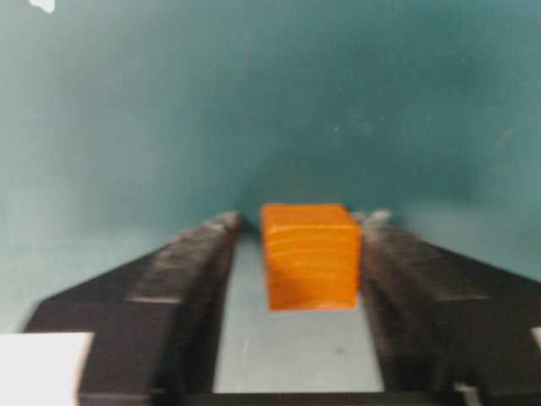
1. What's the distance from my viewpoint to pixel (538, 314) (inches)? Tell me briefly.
Pixel (538, 314) lies at roughly 3.5 in from the camera.
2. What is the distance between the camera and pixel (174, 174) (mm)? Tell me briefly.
Relative to the camera, pixel (174, 174) sits at a depth of 168 mm.
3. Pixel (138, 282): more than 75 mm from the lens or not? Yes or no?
yes
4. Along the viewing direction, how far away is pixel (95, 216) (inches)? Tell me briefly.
Along the camera's viewing axis, pixel (95, 216) is 6.7 in out.
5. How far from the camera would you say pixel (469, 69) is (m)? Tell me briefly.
In camera coordinates, pixel (469, 69) has a depth of 0.167 m.
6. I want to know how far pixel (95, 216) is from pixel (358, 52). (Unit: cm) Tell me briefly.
Pixel (95, 216) and pixel (358, 52) sit about 9.4 cm from each other.
